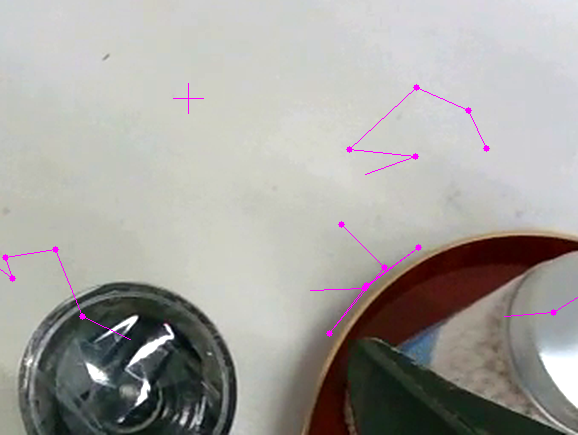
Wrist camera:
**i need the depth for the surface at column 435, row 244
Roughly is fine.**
~40 cm.

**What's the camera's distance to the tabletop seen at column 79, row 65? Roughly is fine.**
~37 cm.

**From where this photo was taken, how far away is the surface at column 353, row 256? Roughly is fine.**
~38 cm.

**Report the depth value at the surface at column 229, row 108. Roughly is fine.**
~39 cm.

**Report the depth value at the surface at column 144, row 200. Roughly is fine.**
~35 cm.

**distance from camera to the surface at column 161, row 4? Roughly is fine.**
~41 cm.

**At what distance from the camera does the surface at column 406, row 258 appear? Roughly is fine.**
~39 cm.

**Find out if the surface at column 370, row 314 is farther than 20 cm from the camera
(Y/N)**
Y.

